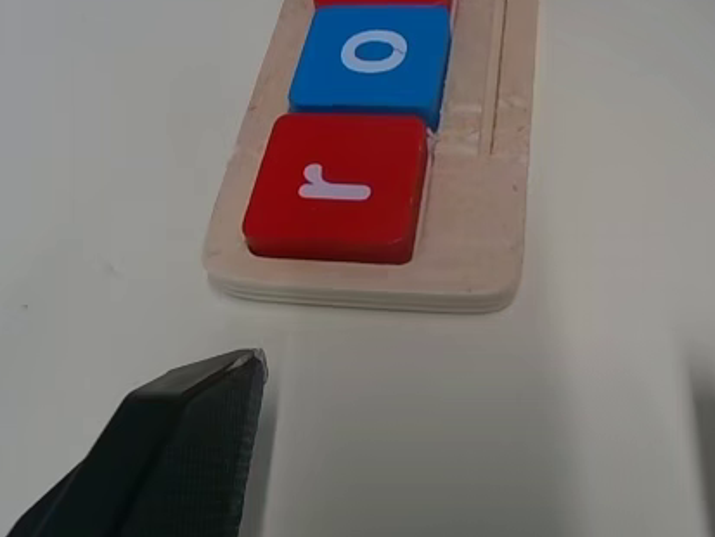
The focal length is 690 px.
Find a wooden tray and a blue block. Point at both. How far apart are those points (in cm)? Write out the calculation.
Wooden tray: at (464, 267), depth: about 12.2 cm
Blue block: at (371, 59), depth: about 14.4 cm
Offset in the image plane: about 4.9 cm
Depth offset = 14.4 - 12.2 = 2.2 cm
Straight-line distance = sqrt(offset in the image plane^2 + depth offset^2) = sqrt(4.9^2 + 2.2^2) = 5.4 cm
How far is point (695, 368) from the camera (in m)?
0.116
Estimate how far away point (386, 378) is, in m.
0.118
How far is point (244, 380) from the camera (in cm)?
9.5
